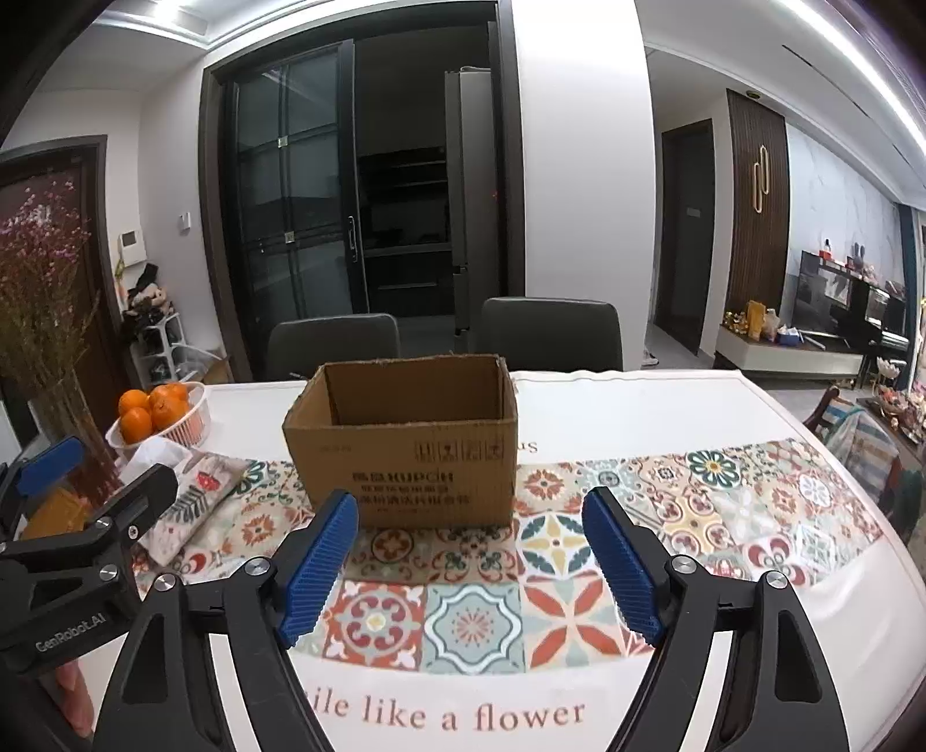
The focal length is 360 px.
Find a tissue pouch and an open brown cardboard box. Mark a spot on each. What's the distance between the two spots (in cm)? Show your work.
Tissue pouch: at (190, 491), depth: about 35.8 cm
Open brown cardboard box: at (405, 446), depth: about 31.9 cm
Gap in the image plane: about 32.4 cm
Depth gap = 35.8 - 31.9 = 3.9 cm
Distance = sqrt(gap in the image plane^2 + depth gap^2) = sqrt(32.4^2 + 3.9^2) = 32.6 cm
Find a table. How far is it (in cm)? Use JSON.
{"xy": [665, 405], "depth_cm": 59.6}
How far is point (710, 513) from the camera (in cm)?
36.2
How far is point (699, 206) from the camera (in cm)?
226.6
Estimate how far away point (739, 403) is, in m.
0.582
